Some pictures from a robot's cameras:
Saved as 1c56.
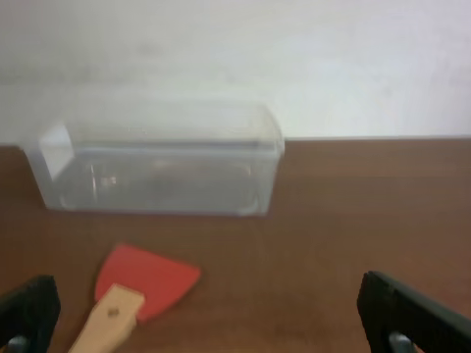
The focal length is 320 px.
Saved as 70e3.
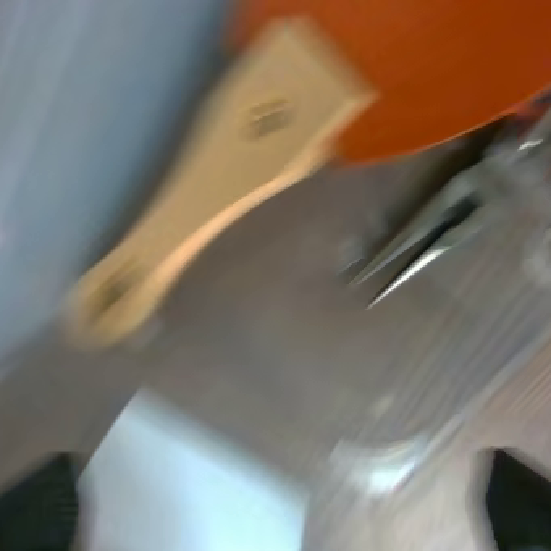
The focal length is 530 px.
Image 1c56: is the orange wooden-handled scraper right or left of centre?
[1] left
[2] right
1

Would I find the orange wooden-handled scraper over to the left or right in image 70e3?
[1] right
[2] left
1

